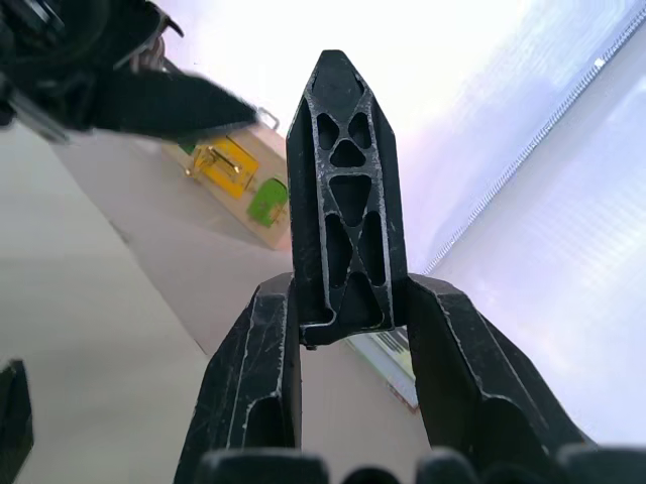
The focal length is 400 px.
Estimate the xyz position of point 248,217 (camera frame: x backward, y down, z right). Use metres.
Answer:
(-0.646, -0.039, -0.124)

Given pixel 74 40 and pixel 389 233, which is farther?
pixel 74 40

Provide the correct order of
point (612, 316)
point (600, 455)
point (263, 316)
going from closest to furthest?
point (600, 455) < point (263, 316) < point (612, 316)

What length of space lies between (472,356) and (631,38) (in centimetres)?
87.5

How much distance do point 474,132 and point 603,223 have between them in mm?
284

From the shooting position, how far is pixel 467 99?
0.798 meters

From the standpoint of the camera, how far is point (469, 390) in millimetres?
62

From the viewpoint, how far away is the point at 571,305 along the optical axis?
708 millimetres

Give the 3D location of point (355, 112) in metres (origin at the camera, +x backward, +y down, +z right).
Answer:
(-0.099, -0.032, 0.008)

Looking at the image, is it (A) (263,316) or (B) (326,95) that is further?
(B) (326,95)

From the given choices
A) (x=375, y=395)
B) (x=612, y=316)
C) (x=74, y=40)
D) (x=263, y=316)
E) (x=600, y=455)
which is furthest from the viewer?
(x=612, y=316)

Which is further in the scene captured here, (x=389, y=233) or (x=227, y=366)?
(x=389, y=233)

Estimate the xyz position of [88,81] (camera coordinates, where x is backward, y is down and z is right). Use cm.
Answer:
(-14.4, -5.9, -8.7)

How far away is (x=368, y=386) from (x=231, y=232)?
0.300 meters

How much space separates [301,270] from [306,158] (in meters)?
0.028

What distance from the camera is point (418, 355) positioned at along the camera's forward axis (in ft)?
0.280

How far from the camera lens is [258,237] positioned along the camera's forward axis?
643mm

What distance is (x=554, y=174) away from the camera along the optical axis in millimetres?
726

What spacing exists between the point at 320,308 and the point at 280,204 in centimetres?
54.2

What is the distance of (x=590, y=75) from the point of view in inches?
27.47

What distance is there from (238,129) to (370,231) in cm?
7.7

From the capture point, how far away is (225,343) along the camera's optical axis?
6.8 centimetres

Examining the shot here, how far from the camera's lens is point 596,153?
0.699 metres
